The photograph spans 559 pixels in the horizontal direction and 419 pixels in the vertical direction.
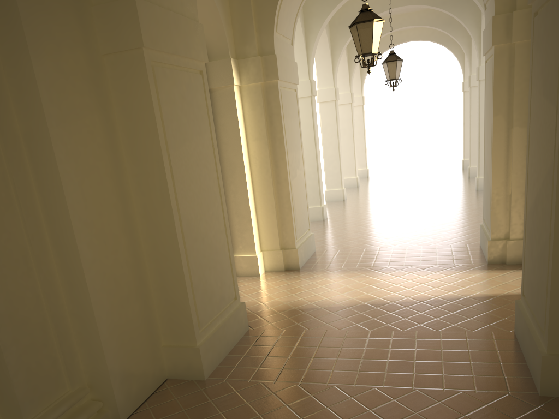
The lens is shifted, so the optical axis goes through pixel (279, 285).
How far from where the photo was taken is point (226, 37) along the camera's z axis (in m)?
8.26

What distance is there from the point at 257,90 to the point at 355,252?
3907mm

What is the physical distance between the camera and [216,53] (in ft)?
27.6

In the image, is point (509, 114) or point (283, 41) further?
point (283, 41)

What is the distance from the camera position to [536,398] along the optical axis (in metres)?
4.49

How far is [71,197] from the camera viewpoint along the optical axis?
168 inches

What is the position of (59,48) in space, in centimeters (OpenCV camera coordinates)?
(-192, -207, 417)

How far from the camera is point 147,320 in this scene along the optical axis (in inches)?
211

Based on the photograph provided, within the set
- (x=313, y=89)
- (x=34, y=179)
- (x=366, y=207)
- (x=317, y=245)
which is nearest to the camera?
(x=34, y=179)

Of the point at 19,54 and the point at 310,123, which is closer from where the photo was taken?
the point at 19,54

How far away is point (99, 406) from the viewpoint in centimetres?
481

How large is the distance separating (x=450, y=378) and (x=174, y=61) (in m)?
4.48

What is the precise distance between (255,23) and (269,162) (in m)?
2.40

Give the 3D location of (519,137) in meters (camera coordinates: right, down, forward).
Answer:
(3.90, -2.42, 7.77)

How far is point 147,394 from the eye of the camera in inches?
210

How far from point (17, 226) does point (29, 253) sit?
0.26 m

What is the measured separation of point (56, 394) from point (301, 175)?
275 inches

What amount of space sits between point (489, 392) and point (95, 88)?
4.83m

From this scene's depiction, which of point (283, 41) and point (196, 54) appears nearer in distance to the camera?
point (196, 54)

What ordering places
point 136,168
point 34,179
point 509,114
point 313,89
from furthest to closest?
point 313,89
point 509,114
point 136,168
point 34,179

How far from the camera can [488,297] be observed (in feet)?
23.1

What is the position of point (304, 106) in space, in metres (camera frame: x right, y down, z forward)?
(0.71, -5.14, 13.67)

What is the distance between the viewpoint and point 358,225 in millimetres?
13285
